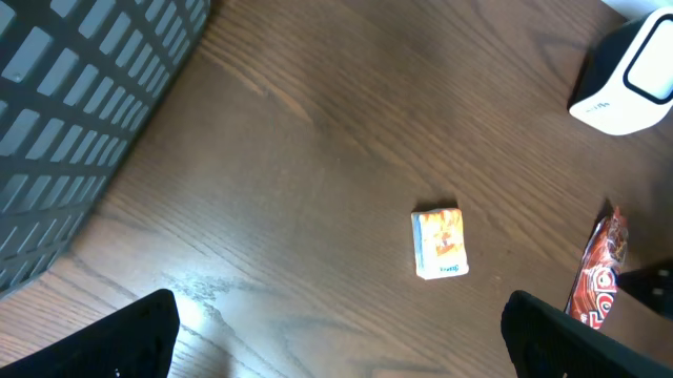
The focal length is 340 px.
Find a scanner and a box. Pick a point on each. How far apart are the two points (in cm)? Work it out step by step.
Scanner: at (630, 72), depth ≈ 38.1 cm
Box: at (437, 244), depth ≈ 37.8 cm
Offset across the image ≈ 29.2 cm
Depth offset = 38.1 − 37.8 = 0.3 cm
Total distance = √(offset across the image² + depth offset²) = √(29.2² + 0.3²) = 29.2 cm
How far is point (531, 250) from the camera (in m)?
0.432
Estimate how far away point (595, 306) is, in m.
0.445
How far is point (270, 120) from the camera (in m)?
0.377
